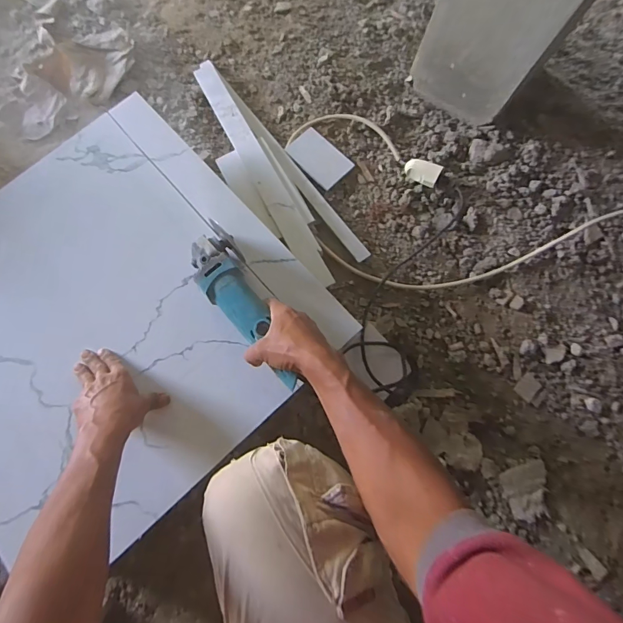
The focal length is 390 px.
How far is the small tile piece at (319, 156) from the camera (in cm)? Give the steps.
Endpoints: (298, 136), (342, 180)
Physical size ≈ 13.0 cm
Size in the image = √((342 − 298)² + (180 − 136)²) = 62 px
Distance from the camera = focal length × physical size / size in the image = 390 × 13.0 / 62 = 81.8 cm
